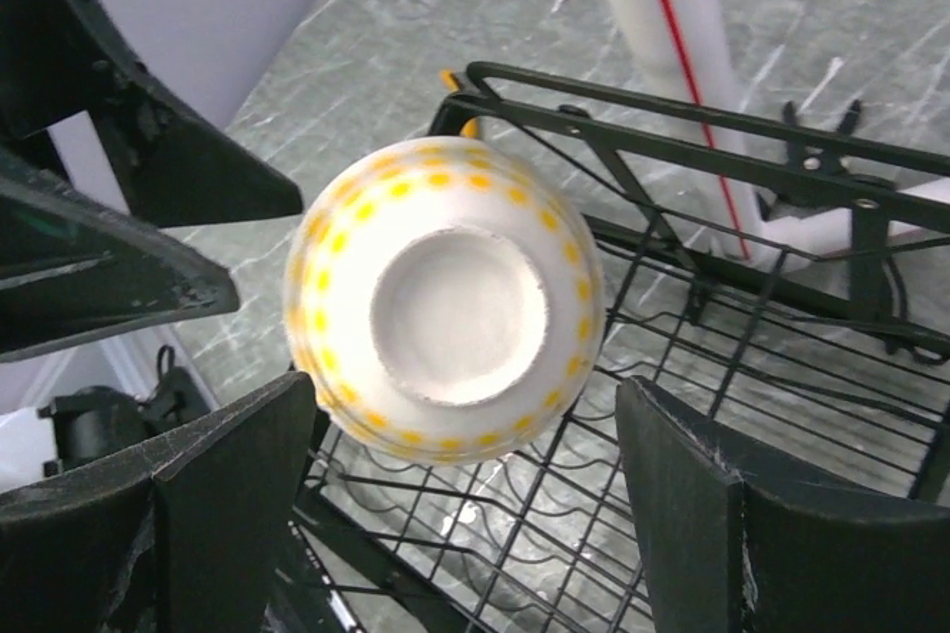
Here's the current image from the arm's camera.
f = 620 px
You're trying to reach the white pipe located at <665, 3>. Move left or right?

Right

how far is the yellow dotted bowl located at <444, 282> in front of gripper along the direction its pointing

Approx. 3.7 cm

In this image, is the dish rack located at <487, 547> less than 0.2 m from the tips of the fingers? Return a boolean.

False

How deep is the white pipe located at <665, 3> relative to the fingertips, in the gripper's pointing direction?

Approx. 6.6 cm

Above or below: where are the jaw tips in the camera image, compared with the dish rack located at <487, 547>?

Above

